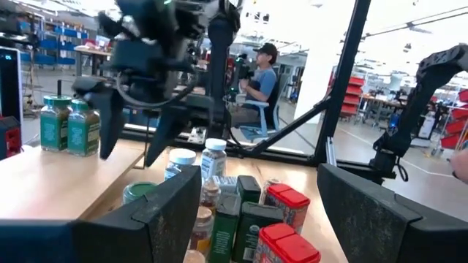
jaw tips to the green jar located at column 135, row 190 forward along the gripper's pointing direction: 13.9 cm
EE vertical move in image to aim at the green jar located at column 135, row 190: down
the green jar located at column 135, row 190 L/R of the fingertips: left
